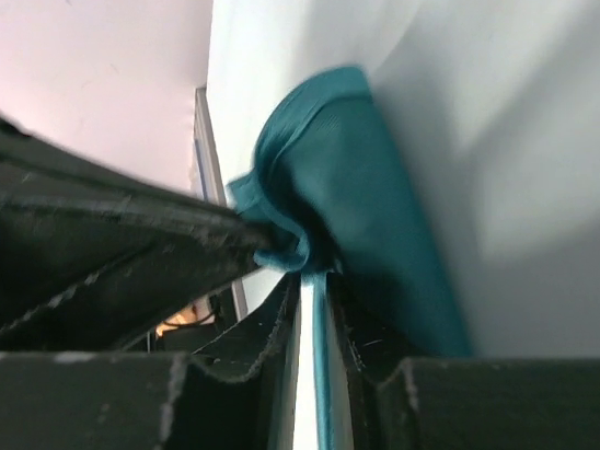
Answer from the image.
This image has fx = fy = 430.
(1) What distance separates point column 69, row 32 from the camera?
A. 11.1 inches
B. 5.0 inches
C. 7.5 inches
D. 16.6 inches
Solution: D
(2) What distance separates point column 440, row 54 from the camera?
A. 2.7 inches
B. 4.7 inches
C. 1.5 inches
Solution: B
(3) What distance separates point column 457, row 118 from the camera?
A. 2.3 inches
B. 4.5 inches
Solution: B
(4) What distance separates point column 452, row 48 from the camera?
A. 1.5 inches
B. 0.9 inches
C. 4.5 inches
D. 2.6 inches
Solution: C
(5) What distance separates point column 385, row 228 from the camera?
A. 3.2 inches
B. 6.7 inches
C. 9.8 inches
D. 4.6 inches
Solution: D
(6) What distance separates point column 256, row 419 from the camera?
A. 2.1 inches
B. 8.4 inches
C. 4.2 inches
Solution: A
